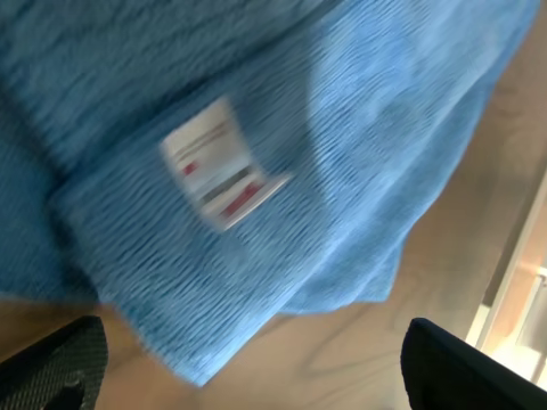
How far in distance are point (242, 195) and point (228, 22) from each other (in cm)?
4.4

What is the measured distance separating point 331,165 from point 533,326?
3.273 m

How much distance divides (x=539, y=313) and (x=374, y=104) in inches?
127.14

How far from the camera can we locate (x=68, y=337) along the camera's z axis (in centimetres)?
7.6

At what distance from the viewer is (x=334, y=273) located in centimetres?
19.5

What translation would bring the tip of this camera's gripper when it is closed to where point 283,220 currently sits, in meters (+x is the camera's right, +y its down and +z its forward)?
(0.010, -0.029, 0.026)

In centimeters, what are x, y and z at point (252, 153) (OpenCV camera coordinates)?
(-0.6, -1.5, 10.4)

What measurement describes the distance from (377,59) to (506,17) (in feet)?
0.456

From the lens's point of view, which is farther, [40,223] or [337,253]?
[337,253]

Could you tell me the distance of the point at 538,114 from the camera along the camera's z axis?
23.70 inches

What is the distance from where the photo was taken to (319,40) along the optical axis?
0.112m

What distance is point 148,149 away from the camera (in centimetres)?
8.4

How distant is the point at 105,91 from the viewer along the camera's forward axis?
2.97 inches

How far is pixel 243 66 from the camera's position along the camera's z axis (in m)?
0.097

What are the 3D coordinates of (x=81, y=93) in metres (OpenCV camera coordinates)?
(-0.039, -0.022, 0.072)

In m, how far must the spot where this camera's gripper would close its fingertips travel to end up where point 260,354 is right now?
0.093

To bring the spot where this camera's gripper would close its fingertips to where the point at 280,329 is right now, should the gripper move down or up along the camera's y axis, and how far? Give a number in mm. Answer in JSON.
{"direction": "down", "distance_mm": 29}

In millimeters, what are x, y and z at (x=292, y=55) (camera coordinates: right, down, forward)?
(5, -43, 107)

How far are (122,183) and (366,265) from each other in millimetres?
163

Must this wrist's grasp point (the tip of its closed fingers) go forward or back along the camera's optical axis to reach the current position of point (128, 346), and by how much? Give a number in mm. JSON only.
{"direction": "forward", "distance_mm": 19}

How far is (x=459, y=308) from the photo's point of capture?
62.7 centimetres

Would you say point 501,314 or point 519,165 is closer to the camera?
point 519,165

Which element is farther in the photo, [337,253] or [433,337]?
[337,253]

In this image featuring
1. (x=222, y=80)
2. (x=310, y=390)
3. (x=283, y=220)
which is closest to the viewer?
(x=222, y=80)

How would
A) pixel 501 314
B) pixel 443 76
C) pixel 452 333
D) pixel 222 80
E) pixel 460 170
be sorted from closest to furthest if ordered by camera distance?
1. pixel 222 80
2. pixel 443 76
3. pixel 460 170
4. pixel 452 333
5. pixel 501 314

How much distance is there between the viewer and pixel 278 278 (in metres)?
0.124
